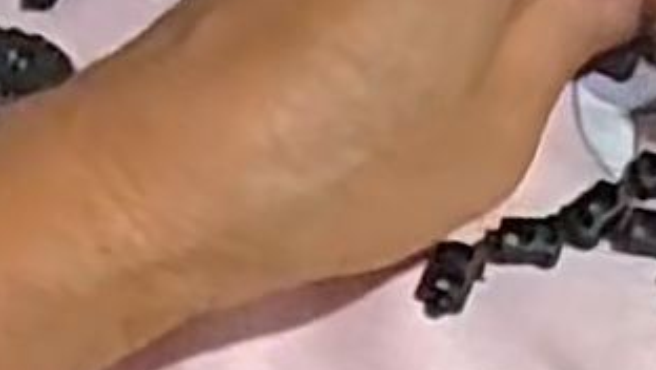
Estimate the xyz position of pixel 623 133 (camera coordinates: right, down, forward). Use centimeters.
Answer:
(6.6, -1.2, 35.5)

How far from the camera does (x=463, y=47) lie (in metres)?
0.290

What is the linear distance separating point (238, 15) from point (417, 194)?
4.6 centimetres

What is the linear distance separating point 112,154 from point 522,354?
99 millimetres

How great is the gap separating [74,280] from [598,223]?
0.393 ft

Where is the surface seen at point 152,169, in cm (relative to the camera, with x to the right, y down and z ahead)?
(-3.0, -0.3, 28.0)

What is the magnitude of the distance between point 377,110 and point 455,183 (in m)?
0.024

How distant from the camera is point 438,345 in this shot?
332mm

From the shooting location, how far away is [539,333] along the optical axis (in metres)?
0.331

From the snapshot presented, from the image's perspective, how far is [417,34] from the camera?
0.287 metres

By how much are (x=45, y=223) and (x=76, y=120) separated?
0.022 metres

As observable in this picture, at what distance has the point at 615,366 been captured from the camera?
1.068 ft

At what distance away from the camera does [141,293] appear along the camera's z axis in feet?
0.925

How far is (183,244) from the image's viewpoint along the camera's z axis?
0.281 metres

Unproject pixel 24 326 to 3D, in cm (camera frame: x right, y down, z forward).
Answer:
(-5.1, 2.4, 27.5)

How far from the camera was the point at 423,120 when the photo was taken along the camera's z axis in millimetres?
289

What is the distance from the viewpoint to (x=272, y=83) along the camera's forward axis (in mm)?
284

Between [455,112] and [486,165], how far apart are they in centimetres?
1.7
